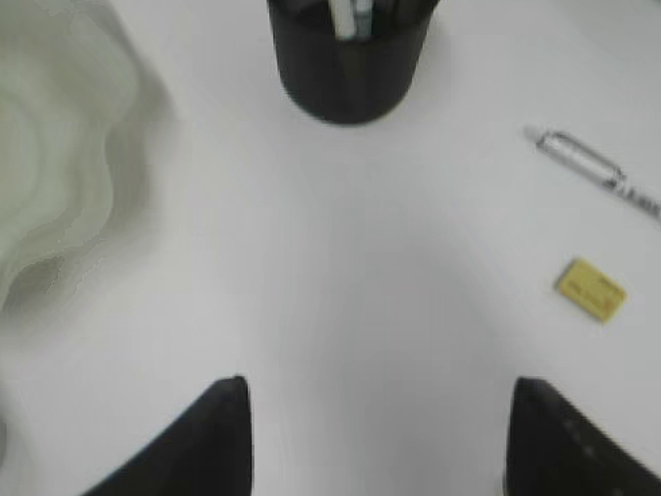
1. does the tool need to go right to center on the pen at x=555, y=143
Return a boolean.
true
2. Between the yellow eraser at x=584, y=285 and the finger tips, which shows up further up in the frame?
the yellow eraser at x=584, y=285
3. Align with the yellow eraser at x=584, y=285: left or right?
right
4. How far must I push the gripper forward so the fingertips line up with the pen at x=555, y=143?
26.7 centimeters
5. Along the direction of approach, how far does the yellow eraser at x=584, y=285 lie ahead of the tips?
22.3 centimeters
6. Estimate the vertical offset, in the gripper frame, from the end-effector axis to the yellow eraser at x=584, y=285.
6.9 centimeters down
